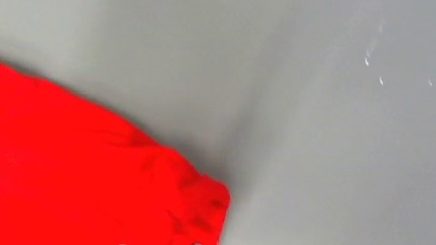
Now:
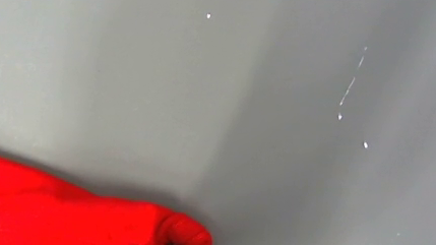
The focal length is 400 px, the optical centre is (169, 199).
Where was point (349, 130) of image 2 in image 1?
[372, 70]
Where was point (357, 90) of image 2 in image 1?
[378, 46]
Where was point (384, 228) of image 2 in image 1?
[391, 137]
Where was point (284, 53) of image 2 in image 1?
[337, 19]
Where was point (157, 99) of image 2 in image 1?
[252, 43]
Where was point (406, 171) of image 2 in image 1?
[404, 99]
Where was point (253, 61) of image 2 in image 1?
[318, 23]
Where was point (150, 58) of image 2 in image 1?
[252, 15]
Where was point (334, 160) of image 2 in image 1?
[362, 90]
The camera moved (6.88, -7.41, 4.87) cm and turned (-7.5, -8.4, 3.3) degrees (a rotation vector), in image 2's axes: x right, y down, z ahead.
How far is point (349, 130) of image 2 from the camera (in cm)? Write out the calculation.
Match in image 1: (372, 70)
Lens distortion: small
Without the rotation = (372, 70) rotated by (7.5, 8.4, -3.3) degrees = (457, -22)
Disparity in y = -22 - 130 = -152 px
Pixels from centre = -22 - 199 = -221 px
Depth = (focal length * move down - pixels from centre * move ahead) / disparity = (400 * (-7.41) - (-221) * 4.87) / (-152) = (-2964 - (-1076.27)) / (-152) = -1887.73 / (-152) = 12.4 cm
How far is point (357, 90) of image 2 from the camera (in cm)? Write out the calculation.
Match in image 1: (378, 46)
Lens distortion: small
Without the rotation = (378, 46) rotated by (7.5, 8.4, -3.3) degrees = (465, -53)
Disparity in y = -53 - 90 = -143 px
Pixels from centre = -53 - 199 = -252 px
Depth = (focal length * move down - pixels from centre * move ahead) / disparity = (400 * (-7.41) - (-252) * 4.87) / (-143) = (-2964 - (-1227.24)) / (-143) = -1736.76 / (-143) = 12.1 cm
